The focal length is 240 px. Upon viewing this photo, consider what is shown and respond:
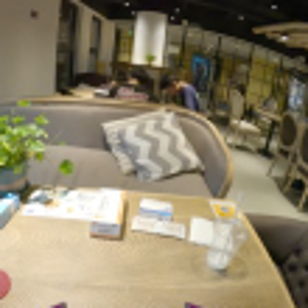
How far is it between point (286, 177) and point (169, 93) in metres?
1.940

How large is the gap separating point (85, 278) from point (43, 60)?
326.6cm

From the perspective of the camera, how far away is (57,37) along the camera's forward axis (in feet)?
10.840

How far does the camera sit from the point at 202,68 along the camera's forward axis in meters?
6.188

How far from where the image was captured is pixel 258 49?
5.859 m

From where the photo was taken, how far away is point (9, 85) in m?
2.153

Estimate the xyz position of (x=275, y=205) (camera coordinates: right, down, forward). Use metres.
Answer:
(1.384, 0.500, 2.472)

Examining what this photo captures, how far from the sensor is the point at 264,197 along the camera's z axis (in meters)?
2.617

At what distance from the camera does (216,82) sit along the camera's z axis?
248.02 inches

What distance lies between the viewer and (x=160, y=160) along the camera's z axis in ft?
4.672

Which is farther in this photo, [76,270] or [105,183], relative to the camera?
[105,183]

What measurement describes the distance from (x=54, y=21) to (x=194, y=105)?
7.905ft

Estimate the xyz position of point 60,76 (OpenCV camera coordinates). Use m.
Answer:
(-1.545, -1.412, 3.886)

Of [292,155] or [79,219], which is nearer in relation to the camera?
[79,219]

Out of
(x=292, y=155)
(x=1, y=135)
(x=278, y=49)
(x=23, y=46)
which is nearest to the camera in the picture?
(x=1, y=135)

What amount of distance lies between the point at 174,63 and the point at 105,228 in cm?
621.1

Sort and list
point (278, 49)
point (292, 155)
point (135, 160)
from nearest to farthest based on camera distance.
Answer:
point (135, 160)
point (292, 155)
point (278, 49)

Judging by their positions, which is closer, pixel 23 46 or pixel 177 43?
pixel 23 46

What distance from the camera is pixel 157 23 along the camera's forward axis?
4845 millimetres

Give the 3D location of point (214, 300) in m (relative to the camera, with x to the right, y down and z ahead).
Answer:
(0.137, 0.301, 0.441)

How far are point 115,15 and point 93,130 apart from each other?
5120 millimetres

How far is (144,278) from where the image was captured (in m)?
0.475

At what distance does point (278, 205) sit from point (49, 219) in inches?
101.00
